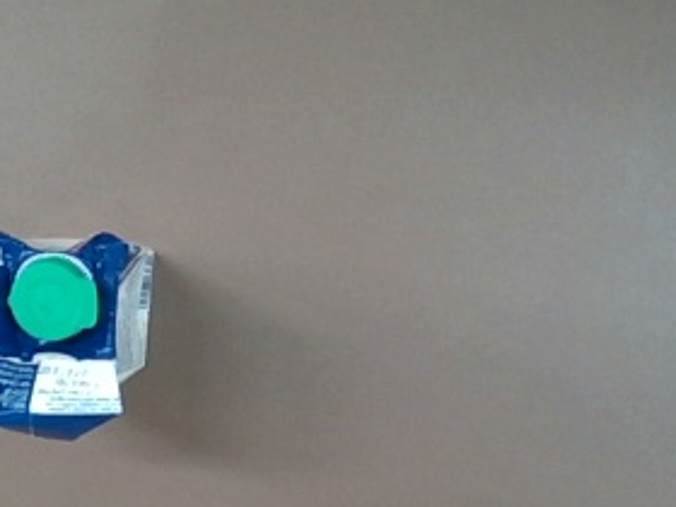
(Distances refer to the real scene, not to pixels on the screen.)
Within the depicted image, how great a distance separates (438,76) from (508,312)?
14.5 cm

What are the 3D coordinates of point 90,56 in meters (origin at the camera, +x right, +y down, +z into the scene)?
(-0.143, -0.113, 0.543)

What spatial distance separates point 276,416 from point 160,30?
0.235 meters

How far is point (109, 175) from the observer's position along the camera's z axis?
544mm

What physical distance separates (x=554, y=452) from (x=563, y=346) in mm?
66

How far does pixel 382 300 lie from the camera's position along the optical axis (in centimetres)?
56.9

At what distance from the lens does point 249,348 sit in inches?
21.88

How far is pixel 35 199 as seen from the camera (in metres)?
0.536

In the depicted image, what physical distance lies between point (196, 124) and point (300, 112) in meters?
0.061

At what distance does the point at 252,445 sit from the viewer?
55.5 centimetres

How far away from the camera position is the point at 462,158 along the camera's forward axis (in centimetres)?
57.7

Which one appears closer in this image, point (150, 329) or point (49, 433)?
point (49, 433)

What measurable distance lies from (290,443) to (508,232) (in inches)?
7.09

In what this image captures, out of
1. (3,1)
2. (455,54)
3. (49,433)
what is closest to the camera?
(49,433)

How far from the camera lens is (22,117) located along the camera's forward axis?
536 mm

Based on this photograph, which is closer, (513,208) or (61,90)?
(61,90)

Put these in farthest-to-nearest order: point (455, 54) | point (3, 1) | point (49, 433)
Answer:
point (455, 54), point (3, 1), point (49, 433)

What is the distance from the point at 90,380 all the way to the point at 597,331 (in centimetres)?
34.7

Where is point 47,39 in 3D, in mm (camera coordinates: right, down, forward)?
(-167, -123, 539)

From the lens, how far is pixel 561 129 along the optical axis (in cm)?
58.6

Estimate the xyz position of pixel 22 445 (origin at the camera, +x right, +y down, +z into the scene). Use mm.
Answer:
(-188, 114, 533)

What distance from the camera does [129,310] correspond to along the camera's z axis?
0.434 m

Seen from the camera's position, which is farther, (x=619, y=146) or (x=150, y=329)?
(x=619, y=146)
